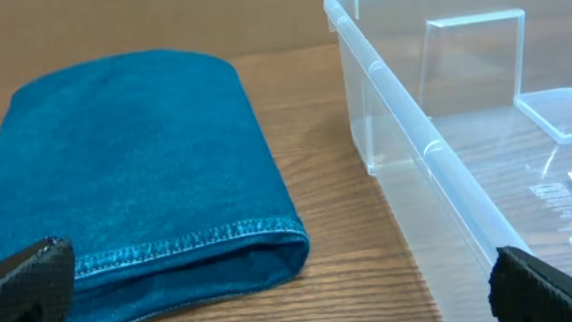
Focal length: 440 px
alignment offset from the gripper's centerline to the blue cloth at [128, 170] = left by 10.7 centimeters / down by 10.0 centimeters
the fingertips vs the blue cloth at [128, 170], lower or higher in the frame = lower
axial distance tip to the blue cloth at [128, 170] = 18.3 centimeters
